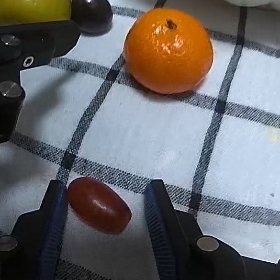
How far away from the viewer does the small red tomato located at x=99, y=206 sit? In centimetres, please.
about 12 centimetres
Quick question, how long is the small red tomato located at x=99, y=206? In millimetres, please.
about 31 millimetres
